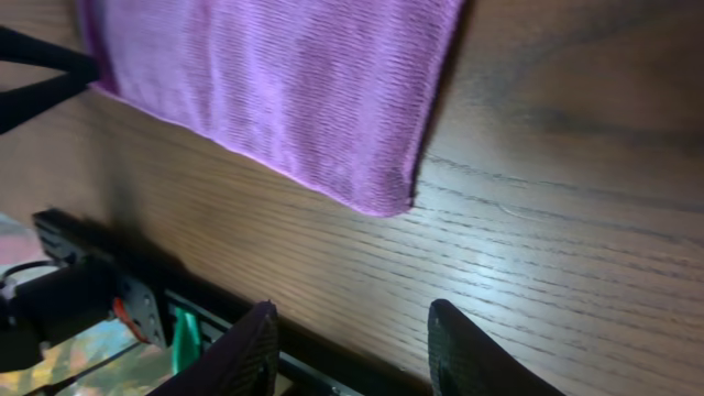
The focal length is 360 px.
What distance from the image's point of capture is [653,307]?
12.5 cm

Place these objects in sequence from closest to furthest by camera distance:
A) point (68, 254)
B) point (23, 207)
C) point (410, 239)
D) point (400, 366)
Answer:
1. point (410, 239)
2. point (400, 366)
3. point (68, 254)
4. point (23, 207)

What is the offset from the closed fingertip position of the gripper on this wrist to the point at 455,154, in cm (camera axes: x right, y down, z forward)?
(4.5, -5.2, 5.4)

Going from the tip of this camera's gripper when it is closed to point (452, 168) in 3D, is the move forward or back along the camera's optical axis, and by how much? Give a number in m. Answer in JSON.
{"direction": "forward", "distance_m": 0.056}

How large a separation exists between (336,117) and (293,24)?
0.048 metres

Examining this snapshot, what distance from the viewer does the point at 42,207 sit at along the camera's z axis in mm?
486

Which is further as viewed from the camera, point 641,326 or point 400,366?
point 400,366

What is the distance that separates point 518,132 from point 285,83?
10.9 cm

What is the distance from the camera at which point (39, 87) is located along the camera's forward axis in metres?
0.229

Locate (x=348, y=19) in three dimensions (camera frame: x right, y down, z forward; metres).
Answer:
(0.000, -0.077, 0.154)

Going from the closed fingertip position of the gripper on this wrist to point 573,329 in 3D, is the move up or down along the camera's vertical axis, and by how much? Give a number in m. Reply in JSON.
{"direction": "down", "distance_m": 0.019}

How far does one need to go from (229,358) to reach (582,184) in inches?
4.97

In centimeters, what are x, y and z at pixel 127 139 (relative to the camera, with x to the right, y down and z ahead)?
(-18.6, -4.8, 29.8)

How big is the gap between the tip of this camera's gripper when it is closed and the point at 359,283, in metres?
0.106

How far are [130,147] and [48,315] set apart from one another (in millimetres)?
156

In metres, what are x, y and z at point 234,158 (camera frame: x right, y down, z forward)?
(-0.073, -0.024, 0.228)

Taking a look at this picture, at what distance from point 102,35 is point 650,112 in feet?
1.103

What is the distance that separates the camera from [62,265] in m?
0.414

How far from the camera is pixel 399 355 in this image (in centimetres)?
19.9

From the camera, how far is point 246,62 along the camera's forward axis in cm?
19.5

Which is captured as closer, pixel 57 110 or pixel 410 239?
pixel 410 239

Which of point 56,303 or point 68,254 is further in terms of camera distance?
point 68,254

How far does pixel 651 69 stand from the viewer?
0.352 ft

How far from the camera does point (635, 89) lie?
0.111m

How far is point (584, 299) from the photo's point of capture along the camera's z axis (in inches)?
5.39

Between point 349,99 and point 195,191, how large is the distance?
6.16 inches

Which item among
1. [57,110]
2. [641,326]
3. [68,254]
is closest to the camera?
[641,326]
